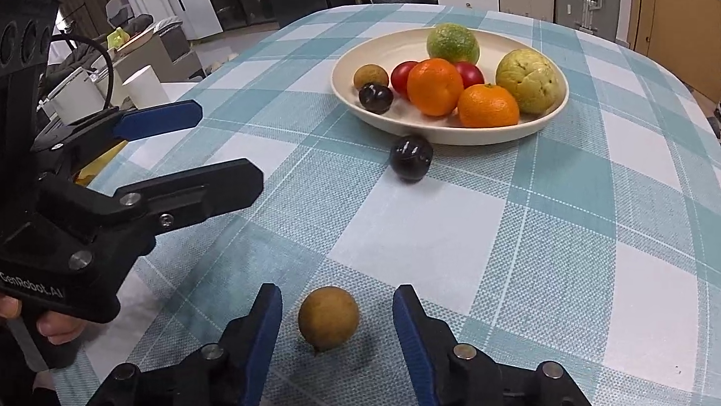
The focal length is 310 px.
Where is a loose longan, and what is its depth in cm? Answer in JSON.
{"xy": [328, 317], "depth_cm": 11.6}
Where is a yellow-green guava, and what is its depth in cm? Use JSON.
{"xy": [529, 81], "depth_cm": 15.6}
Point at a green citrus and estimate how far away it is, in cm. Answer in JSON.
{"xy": [452, 43], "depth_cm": 20.3}
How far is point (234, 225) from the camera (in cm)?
18.9
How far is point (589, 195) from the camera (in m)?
0.138
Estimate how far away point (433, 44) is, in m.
0.214
